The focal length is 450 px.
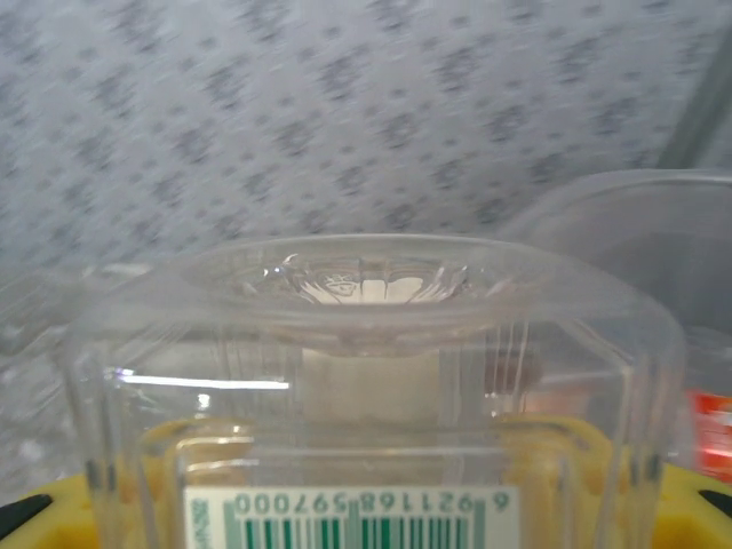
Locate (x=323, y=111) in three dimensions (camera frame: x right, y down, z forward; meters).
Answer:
(-0.047, -0.172, 0.468)

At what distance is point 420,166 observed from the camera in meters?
0.53

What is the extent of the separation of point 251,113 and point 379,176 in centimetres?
16.1

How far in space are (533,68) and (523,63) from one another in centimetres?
1.2

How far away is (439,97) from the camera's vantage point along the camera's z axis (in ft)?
1.50

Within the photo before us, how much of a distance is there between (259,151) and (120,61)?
15.4 cm

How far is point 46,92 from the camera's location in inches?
17.63

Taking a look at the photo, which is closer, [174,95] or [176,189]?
[174,95]

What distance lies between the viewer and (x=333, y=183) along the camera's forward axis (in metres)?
0.54

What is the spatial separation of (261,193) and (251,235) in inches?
3.06

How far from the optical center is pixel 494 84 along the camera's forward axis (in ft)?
1.46

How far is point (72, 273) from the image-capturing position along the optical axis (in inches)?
24.31

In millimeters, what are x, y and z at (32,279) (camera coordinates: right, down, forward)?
(-468, 6, 617)

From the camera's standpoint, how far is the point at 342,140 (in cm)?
49.6

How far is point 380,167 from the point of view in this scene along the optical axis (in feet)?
1.72

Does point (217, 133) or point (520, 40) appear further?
point (217, 133)

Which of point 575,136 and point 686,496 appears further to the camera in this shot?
point 575,136

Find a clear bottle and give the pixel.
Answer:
(366, 378)
